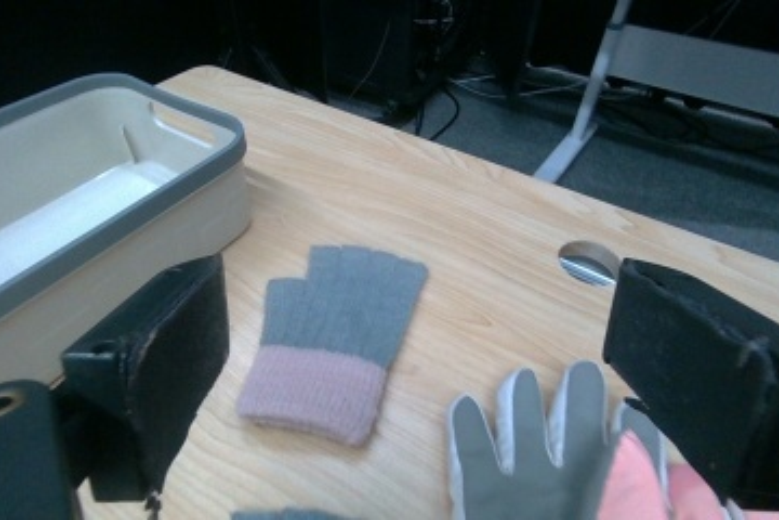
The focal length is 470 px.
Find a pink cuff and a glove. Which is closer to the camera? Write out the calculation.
Pink cuff: at (310, 386), depth ≈ 28.0 cm
Glove: at (563, 471), depth ≈ 23.4 cm
Comparison: 23.4 < 28.0
Closer: glove
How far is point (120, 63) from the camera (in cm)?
129.4
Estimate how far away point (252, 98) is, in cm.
56.9
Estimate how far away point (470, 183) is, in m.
0.45
